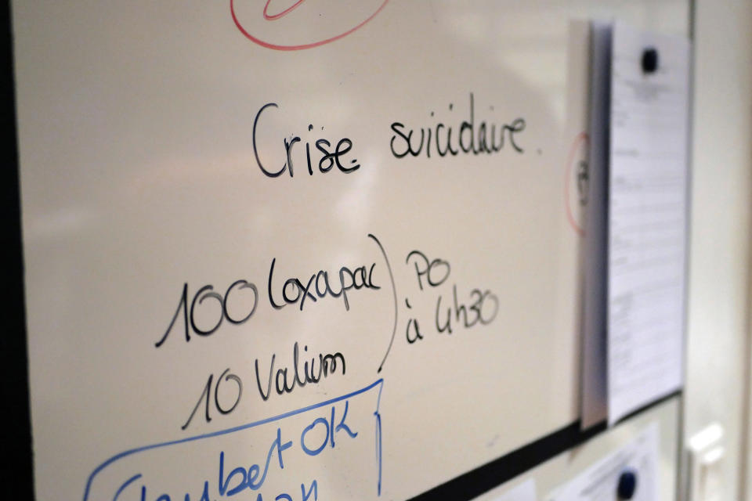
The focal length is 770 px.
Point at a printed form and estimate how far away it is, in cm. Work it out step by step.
Position in the image: (647, 216)
Endpoints: (638, 407), (650, 34)
Size in the image = √((650 - 638)² + (407 - 34)²) = 373 px
Actual size ≈ 29.0 cm
Depth = focal length · actual size / size in the image = 770 · 29.0 / 373 = 59.9 cm
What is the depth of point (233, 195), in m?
0.379
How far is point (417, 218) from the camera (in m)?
0.445
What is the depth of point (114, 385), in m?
0.355
